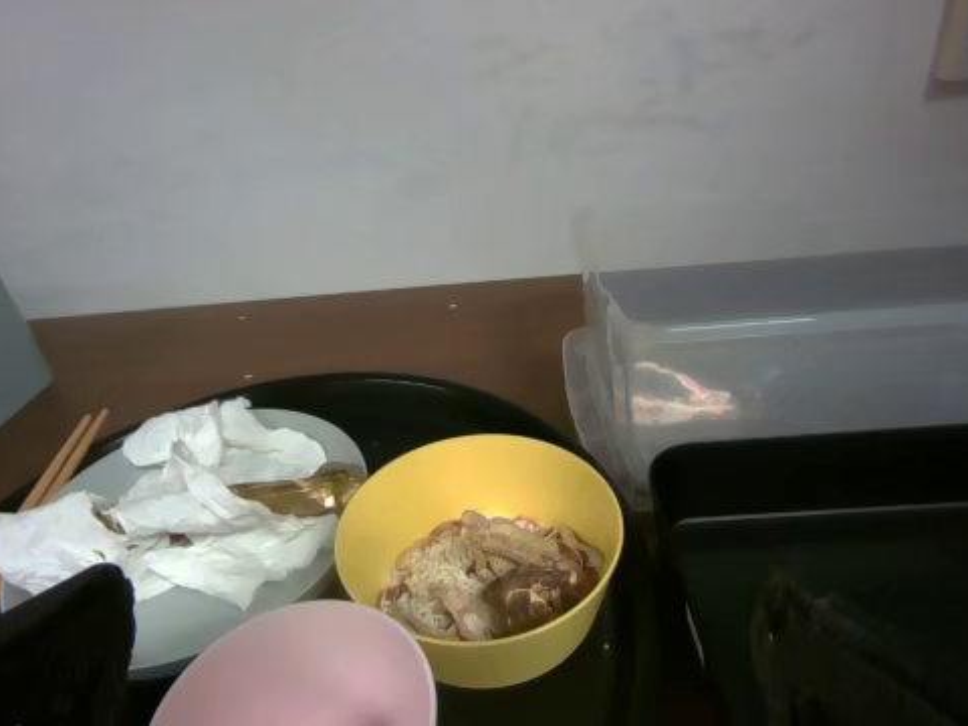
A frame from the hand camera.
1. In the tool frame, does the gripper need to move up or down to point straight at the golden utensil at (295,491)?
down
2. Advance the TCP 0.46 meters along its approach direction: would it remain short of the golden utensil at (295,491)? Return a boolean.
false
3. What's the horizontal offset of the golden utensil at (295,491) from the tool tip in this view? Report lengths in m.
0.072 left
